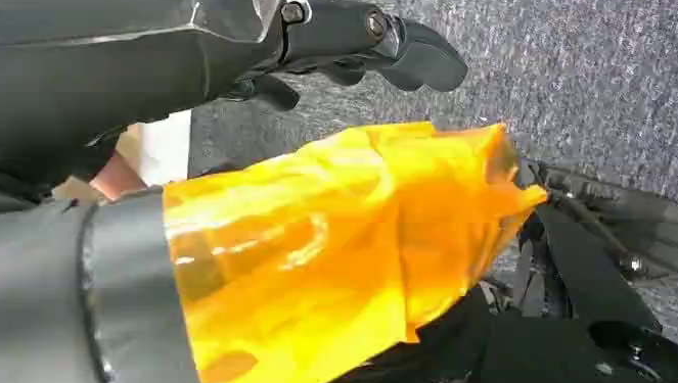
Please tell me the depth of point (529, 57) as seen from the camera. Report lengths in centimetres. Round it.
59cm
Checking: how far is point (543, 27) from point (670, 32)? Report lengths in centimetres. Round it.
14cm
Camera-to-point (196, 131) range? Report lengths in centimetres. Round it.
109cm
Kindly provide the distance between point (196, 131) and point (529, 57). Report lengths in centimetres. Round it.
79cm
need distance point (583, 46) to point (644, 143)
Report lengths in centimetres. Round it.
14cm
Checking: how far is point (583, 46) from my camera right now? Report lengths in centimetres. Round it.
55cm
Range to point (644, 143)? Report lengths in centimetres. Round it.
52cm
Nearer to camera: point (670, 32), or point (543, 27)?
Point (670, 32)
